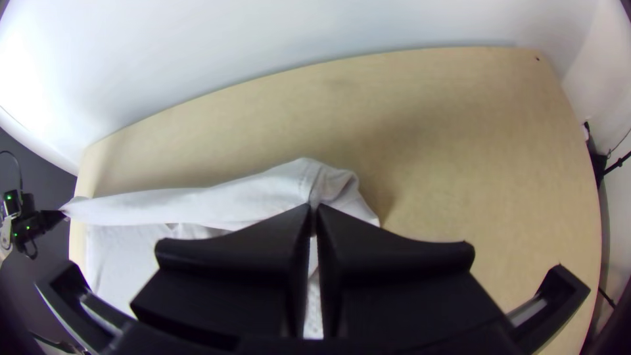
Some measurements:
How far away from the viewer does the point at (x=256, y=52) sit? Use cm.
Approximately 28.4 cm
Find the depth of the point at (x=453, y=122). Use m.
Approximately 0.184 m
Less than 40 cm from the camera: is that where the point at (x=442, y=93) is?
Yes
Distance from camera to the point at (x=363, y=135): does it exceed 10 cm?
Yes
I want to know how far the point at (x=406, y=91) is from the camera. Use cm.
Approximately 21.2 cm
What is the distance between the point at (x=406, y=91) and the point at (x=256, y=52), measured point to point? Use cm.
Approximately 20.2 cm
